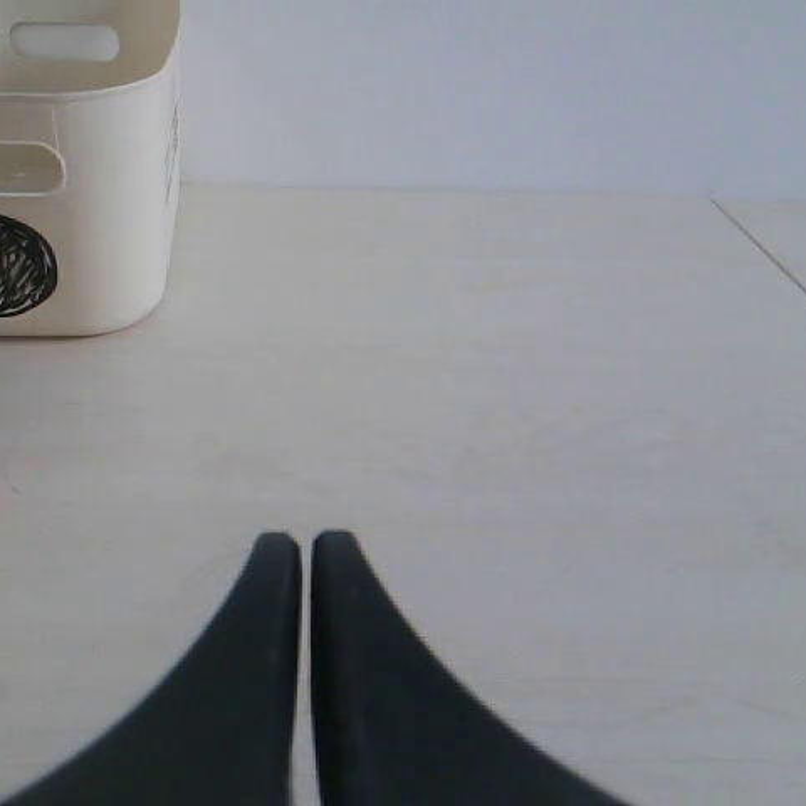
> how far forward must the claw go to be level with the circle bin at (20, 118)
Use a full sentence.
The axial distance from the jaws to the circle bin at (20, 118) is 305 mm.
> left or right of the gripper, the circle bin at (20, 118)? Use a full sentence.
Compared with the jaws, the circle bin at (20, 118) is off to the left.
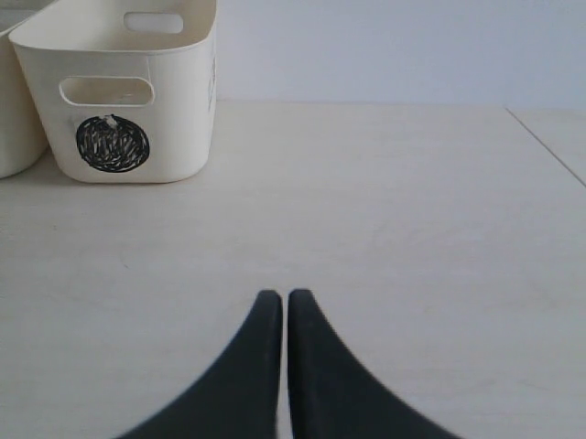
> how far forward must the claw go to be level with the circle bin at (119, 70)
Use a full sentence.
The axial distance from the jaws to the circle bin at (119, 70) is 307 mm.
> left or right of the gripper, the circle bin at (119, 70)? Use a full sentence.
Compared with the jaws, the circle bin at (119, 70) is off to the left.
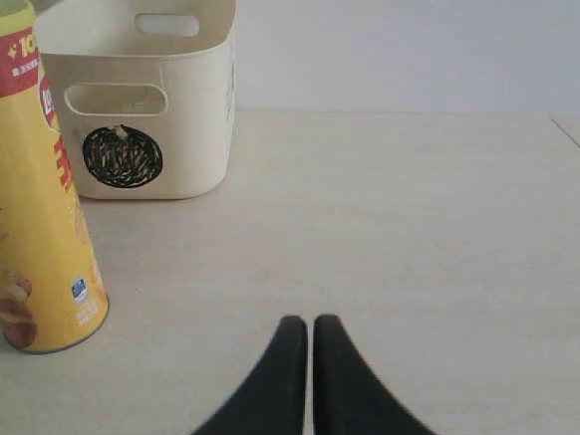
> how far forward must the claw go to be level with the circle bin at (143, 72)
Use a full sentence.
The axial distance from the jaws to the circle bin at (143, 72) is 306 mm.
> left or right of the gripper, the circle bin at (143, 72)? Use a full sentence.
Compared with the jaws, the circle bin at (143, 72) is off to the left.
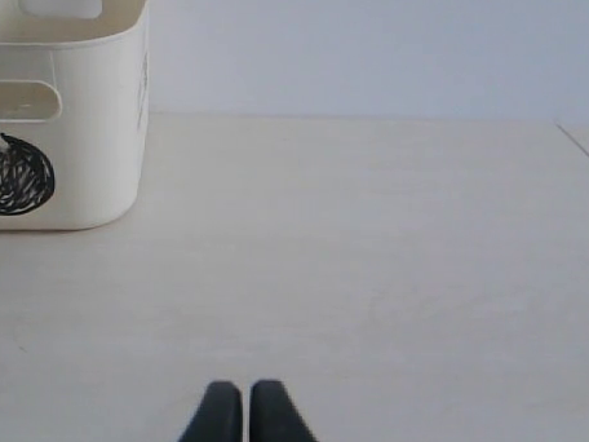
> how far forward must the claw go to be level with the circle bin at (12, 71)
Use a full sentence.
The axial distance from the jaws to the circle bin at (12, 71) is 307 mm.
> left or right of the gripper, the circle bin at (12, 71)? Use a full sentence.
Compared with the jaws, the circle bin at (12, 71) is off to the left.
